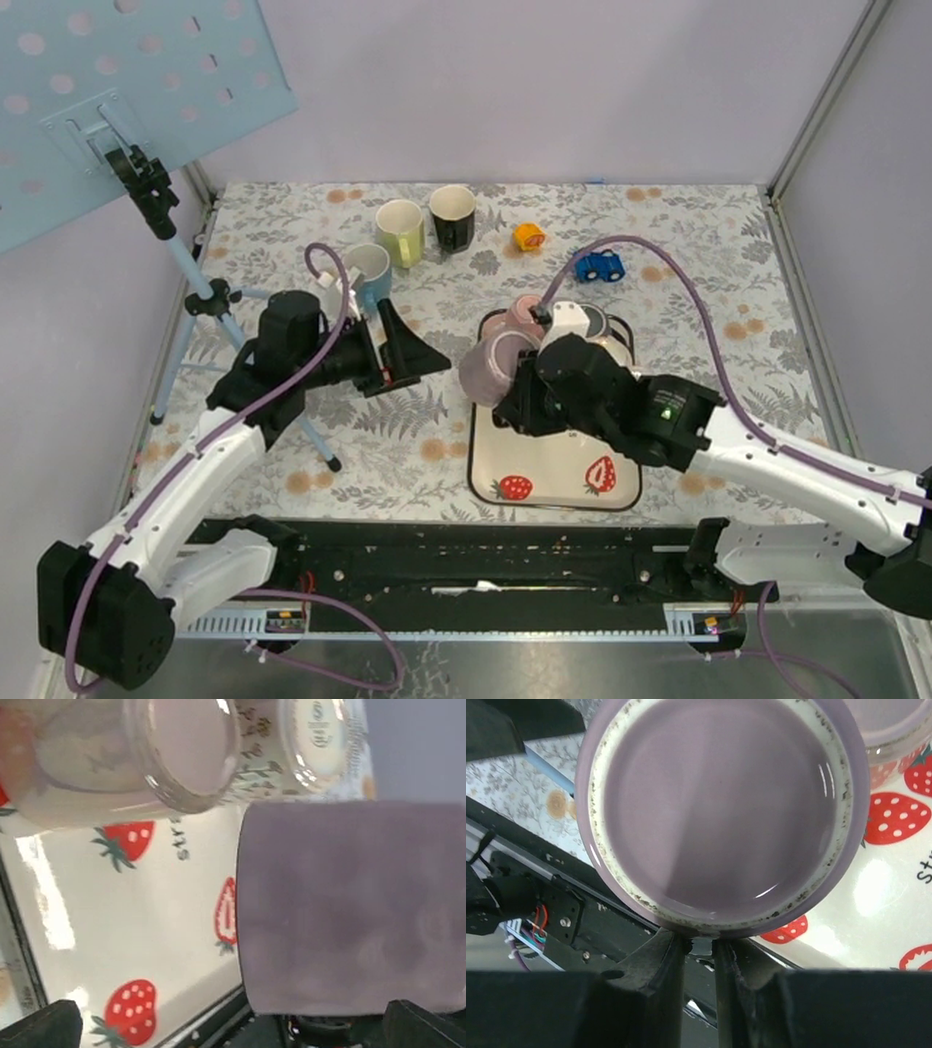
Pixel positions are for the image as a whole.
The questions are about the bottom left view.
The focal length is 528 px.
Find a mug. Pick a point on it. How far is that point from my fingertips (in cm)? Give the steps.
Where the fingertips would meet: at (234, 1003), depth ≈ 14.9 cm
Mug: at (363, 907), depth ≈ 18.2 cm
Forward = object depth - fingertip depth = 18.2 - 14.9 = 3.3 cm
Right of the fingertips ≈ 4.4 cm
Down from the fingertips ≈ -2.9 cm
Straight-line distance = √(forward² + right² + down²) = √(3.3² + 4.4² + (-2.9)²) = 6.2 cm
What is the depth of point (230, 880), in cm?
47.3
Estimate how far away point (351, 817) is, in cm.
19.5
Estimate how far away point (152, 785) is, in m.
0.246
